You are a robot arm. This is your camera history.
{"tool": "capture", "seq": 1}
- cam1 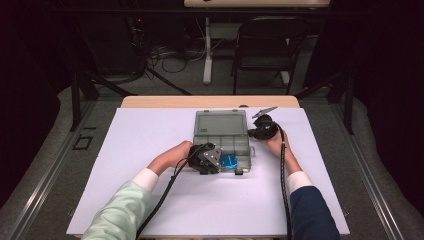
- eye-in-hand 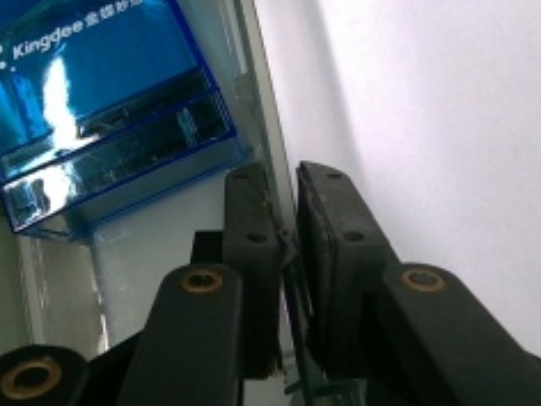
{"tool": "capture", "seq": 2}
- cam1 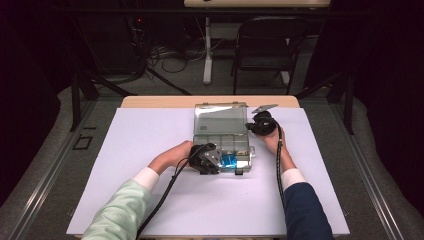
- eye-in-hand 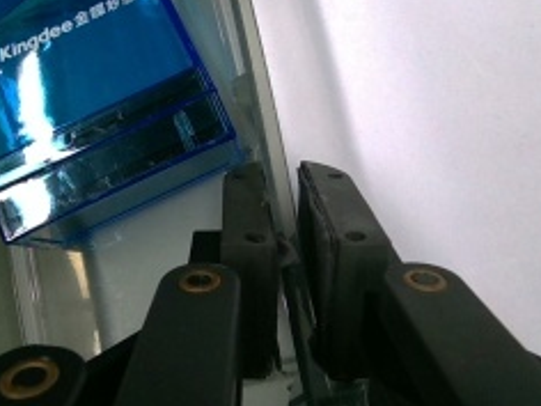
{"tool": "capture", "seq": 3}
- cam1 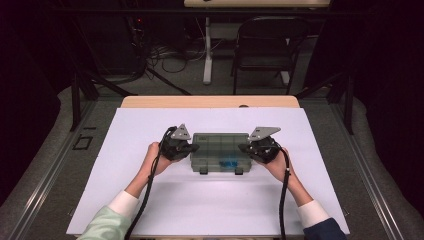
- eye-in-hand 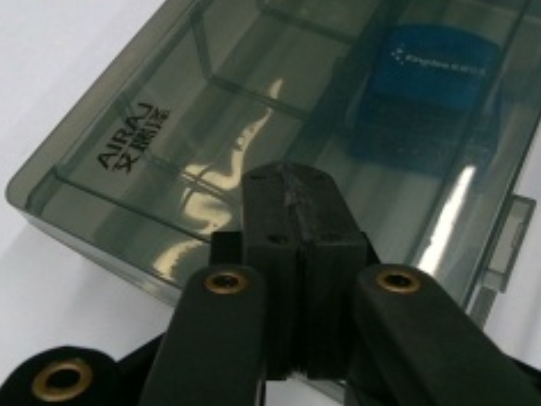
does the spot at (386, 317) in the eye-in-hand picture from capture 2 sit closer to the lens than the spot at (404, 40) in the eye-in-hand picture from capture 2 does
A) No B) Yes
B
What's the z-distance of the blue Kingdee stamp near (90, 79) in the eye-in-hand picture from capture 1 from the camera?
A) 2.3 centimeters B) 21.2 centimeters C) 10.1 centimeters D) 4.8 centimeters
C
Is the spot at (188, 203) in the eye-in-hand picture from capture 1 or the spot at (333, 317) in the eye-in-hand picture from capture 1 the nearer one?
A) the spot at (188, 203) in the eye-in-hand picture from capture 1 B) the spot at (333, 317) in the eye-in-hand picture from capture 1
B
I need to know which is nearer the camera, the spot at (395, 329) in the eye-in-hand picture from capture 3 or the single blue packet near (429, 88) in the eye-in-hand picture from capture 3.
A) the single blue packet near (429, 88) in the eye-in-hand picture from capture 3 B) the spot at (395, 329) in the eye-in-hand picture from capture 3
B
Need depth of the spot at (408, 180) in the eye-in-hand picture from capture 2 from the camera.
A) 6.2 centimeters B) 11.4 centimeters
B
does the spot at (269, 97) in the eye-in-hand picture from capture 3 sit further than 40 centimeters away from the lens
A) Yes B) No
B
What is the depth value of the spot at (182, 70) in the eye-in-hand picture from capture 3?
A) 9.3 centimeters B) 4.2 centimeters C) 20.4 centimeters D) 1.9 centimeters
C
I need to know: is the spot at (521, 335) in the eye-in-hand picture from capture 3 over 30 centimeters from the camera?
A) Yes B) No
B
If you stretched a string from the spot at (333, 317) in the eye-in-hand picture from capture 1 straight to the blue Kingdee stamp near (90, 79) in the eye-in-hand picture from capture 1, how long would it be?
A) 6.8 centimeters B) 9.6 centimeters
A
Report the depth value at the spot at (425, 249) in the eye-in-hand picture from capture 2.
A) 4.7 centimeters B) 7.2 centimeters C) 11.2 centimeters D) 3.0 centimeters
C
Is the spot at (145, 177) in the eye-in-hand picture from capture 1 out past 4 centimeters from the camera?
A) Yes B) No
A
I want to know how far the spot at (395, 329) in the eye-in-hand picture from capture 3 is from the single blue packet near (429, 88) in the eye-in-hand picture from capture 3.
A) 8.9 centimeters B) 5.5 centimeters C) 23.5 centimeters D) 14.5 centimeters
D
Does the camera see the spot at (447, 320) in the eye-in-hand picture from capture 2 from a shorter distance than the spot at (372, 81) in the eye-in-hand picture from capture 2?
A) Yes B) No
A
